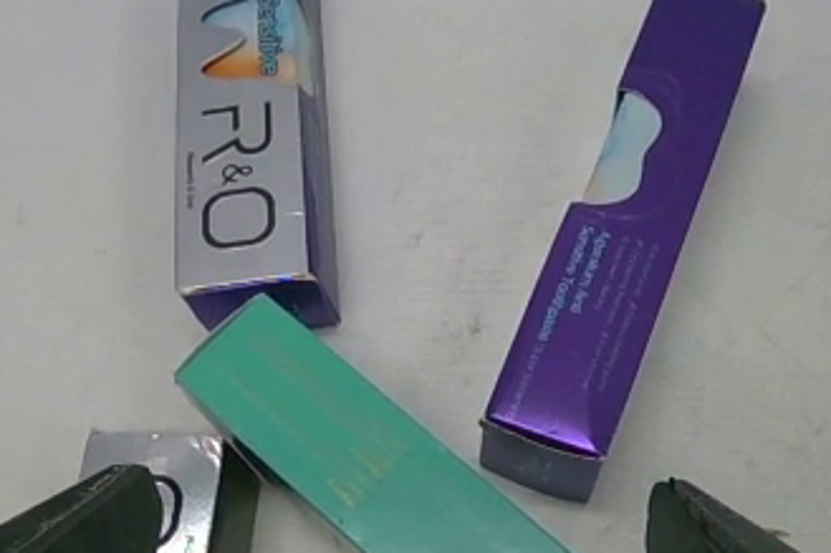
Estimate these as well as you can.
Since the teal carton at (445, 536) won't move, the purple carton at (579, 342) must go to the left in the image to meet it.
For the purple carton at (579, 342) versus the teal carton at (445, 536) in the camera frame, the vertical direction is up.
